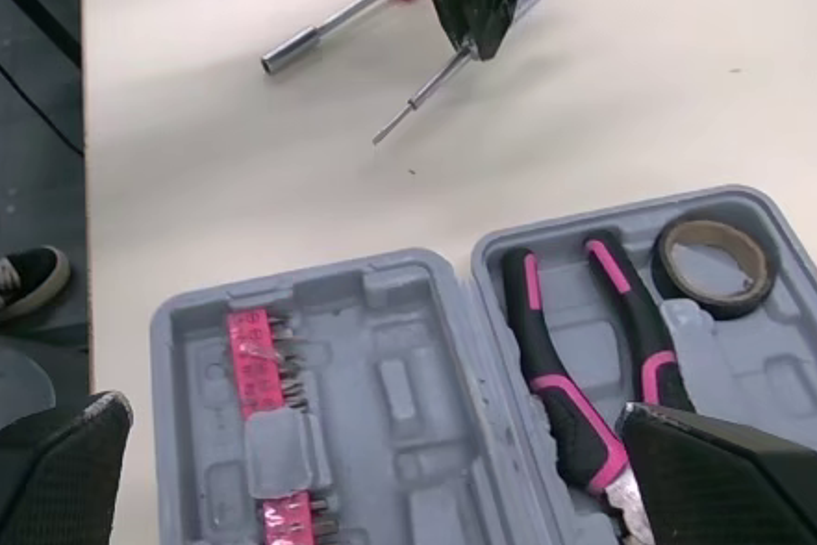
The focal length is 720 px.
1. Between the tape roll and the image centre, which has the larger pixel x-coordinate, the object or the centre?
the object
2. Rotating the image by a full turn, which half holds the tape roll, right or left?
right
